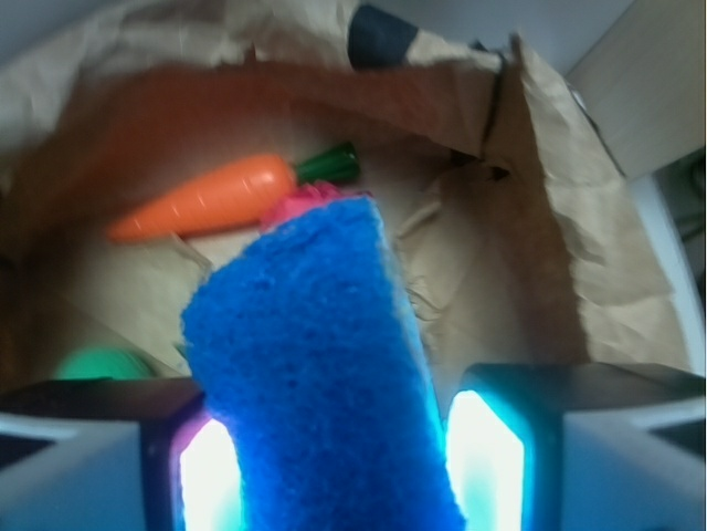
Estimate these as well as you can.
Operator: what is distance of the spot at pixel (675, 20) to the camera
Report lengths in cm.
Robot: 12.9 centimetres
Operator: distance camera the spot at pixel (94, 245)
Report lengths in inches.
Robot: 7.0 inches
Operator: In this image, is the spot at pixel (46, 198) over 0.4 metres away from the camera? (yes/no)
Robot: no
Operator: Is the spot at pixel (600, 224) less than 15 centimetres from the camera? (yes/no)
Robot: yes
